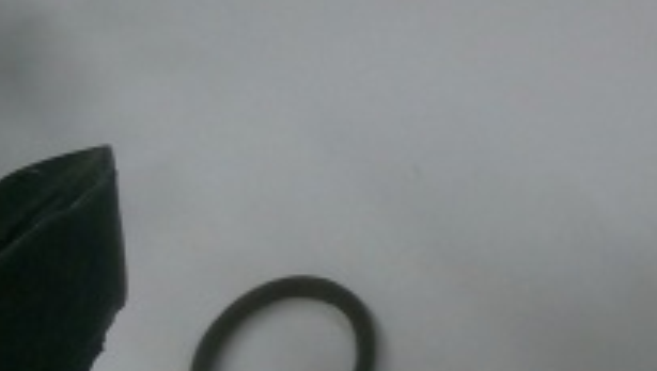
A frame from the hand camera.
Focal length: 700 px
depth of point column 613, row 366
17.8 cm.

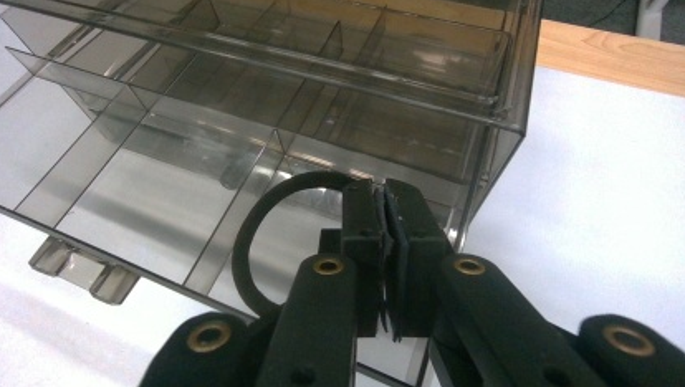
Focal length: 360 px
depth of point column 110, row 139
24.9 cm.

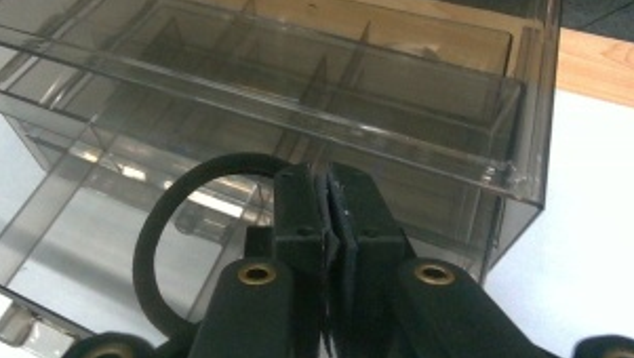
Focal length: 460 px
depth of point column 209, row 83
16.0 cm.

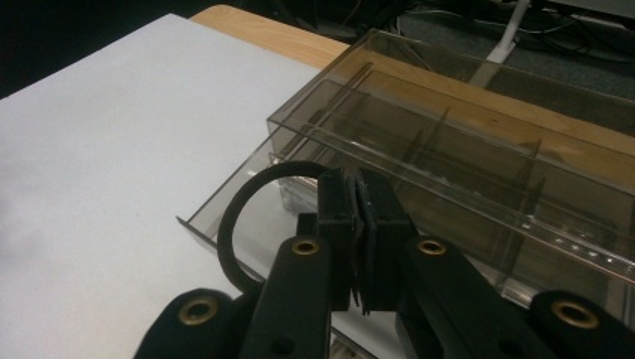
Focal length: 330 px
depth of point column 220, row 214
18.7 cm.

